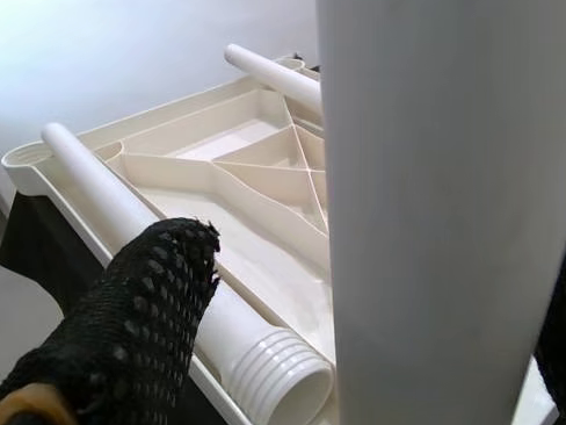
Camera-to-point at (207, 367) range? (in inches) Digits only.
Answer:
9.2
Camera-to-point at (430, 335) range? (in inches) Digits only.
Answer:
2.6
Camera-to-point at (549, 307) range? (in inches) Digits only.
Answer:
2.9
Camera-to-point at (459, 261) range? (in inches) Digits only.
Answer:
2.3
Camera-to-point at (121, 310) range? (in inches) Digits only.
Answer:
2.5
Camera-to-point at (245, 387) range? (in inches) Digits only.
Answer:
8.3
